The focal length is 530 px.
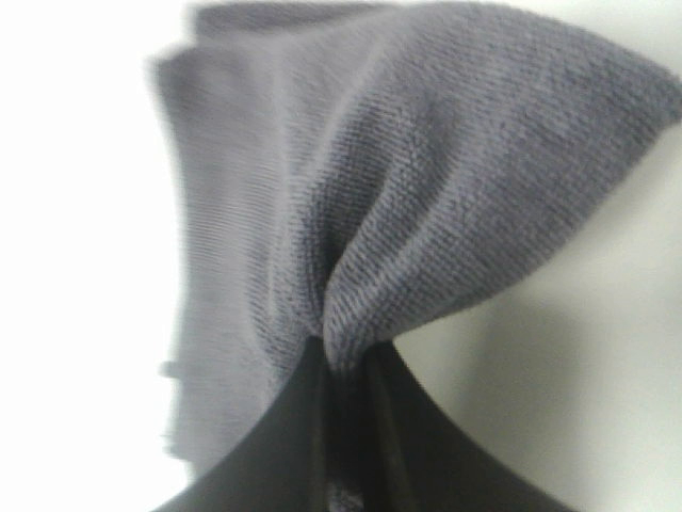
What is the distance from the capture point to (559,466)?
16.1 centimetres

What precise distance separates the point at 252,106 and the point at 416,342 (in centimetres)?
10.1

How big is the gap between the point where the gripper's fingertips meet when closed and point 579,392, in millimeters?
78

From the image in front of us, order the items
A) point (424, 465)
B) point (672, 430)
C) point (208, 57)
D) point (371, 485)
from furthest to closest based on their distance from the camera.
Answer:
point (208, 57), point (672, 430), point (371, 485), point (424, 465)

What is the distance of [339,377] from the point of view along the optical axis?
10.2 cm

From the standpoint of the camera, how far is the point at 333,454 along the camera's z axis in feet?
0.32

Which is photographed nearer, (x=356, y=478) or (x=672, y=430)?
(x=356, y=478)

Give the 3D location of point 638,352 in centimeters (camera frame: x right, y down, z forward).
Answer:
(8.1, 3.1, 14.7)

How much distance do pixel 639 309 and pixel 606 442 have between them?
4.0cm

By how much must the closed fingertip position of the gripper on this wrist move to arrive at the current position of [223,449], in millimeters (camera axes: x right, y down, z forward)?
(-46, 51, 89)

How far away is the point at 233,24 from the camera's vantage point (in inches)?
7.79

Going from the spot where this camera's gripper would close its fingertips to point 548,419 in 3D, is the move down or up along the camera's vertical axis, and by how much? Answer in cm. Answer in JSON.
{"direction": "down", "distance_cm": 2.3}

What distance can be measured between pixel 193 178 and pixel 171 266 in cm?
4.4

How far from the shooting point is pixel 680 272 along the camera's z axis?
0.14 meters

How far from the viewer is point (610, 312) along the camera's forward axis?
14.9 cm

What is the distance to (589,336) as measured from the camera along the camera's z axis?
0.500 feet

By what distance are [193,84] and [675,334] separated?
18.2 cm

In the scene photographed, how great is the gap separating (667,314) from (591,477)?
0.176 feet

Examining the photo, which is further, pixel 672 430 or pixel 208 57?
pixel 208 57

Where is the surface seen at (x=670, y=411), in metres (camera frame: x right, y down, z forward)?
(0.089, 0.047, 0.146)

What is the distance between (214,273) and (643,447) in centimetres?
15.2

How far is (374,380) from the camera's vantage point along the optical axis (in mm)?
95

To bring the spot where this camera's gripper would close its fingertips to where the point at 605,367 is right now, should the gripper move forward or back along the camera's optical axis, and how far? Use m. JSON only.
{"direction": "forward", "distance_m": 0.031}

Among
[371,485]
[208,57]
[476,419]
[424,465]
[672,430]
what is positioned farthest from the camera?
[208,57]

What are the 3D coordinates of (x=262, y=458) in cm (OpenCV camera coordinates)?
(-1.1, 3.0, 7.3)

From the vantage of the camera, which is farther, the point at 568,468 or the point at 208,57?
the point at 208,57

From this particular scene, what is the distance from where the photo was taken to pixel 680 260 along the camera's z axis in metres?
0.14
